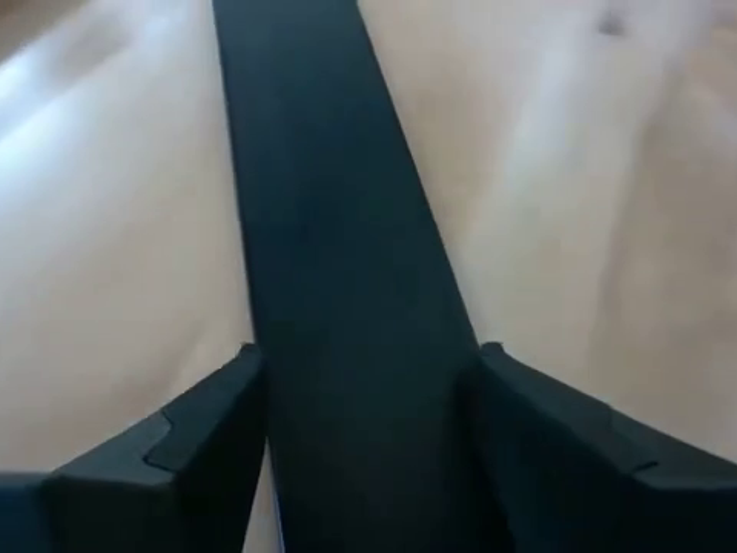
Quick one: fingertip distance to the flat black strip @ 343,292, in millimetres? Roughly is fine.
21 millimetres
